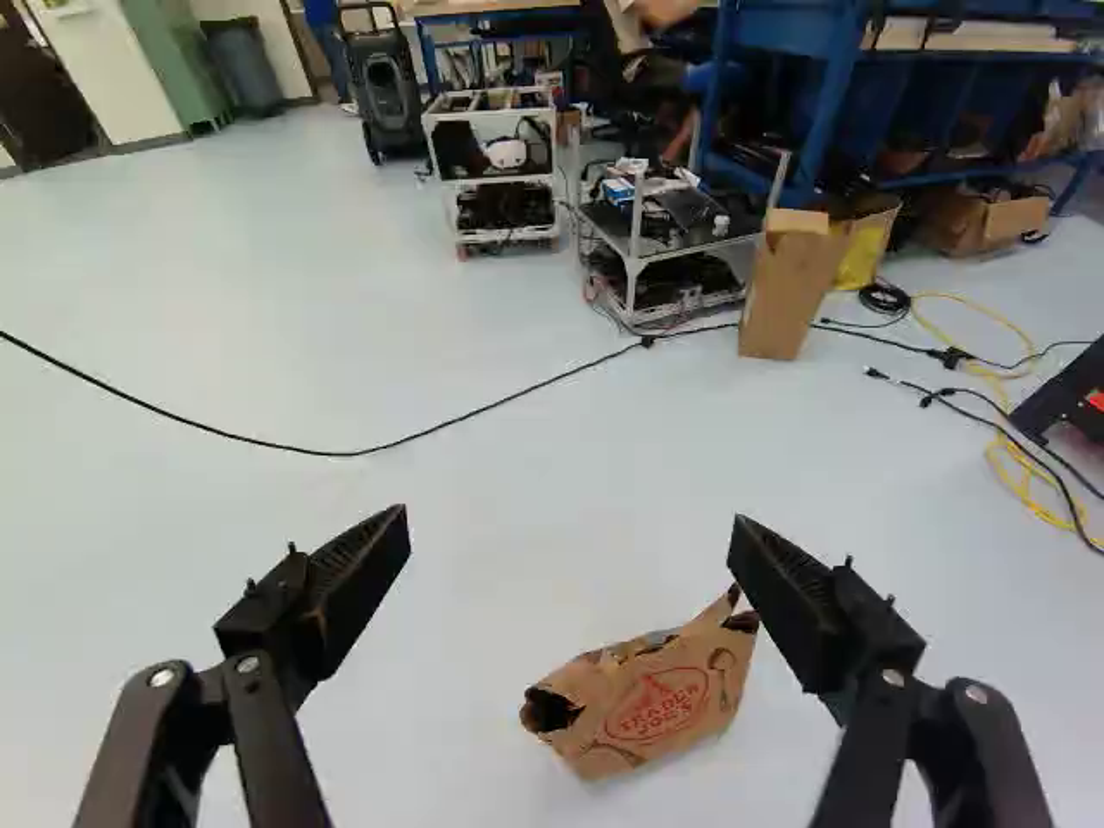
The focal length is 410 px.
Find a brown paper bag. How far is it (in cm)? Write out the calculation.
Location: (630, 702)
Edges: (542, 739), (753, 649)
Apparent size = √((753 - 542)² + (739 - 649)²) = 229 px
True size ≈ 33.7 cm
Depth = focal length · true size / apparent size = 410 · 33.7 / 229 = 60.3 cm
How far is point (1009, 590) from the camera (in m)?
0.92
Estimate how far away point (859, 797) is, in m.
0.08
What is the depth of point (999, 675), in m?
0.81
